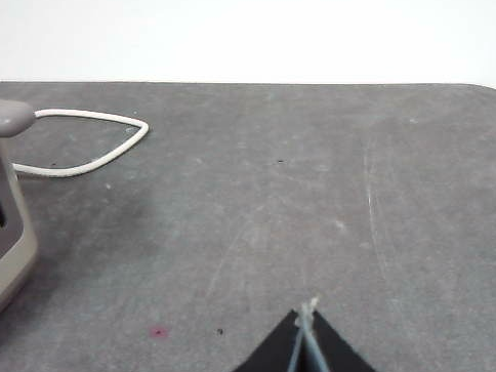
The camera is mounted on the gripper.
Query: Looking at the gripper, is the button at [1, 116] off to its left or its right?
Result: Left.
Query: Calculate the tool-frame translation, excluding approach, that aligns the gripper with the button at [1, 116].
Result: Left 5.9 inches and up 1.7 inches.
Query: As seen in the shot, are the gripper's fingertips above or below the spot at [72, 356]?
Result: Above.
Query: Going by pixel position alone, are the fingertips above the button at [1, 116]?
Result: No.
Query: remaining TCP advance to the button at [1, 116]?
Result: Approximately 4.6 inches.
